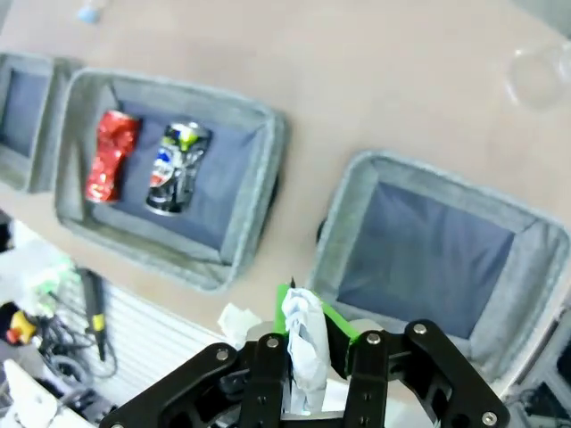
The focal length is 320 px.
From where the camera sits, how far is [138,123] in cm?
40.1

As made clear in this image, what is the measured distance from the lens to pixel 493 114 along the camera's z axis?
0.33 metres

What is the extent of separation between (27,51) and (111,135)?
375mm

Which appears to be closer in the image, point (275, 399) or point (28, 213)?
point (275, 399)

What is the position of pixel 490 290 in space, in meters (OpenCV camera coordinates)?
(0.274, 0.091, 0.366)

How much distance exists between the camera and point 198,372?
0.09 meters

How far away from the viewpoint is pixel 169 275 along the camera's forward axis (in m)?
0.37

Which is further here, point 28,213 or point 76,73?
point 28,213

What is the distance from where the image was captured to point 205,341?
62.9 cm

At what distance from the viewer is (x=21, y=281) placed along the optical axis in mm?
577

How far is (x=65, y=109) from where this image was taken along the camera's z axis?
339 mm

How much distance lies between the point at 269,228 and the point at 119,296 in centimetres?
45.9

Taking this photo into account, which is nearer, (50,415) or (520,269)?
(520,269)

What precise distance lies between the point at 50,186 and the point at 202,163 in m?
0.28

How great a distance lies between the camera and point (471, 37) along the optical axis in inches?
12.46

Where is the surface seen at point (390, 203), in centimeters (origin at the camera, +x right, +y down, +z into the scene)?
(12.6, -2.1, 37.1)
